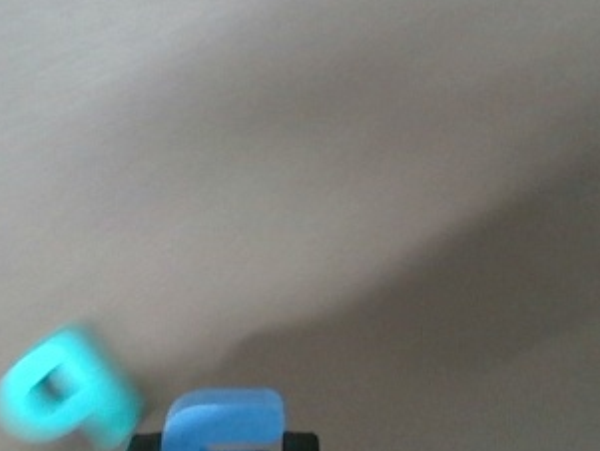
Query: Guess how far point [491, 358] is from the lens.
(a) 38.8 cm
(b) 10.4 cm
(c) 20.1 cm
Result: (c)
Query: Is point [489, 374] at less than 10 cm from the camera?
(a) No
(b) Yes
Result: (a)
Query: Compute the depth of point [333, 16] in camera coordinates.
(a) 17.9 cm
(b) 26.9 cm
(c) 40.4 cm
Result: (a)
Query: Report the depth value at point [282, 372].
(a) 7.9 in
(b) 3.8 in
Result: (a)
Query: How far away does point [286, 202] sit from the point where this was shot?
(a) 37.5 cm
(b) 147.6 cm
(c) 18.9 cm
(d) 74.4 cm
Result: (c)
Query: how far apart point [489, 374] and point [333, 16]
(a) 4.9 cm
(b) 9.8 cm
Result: (b)
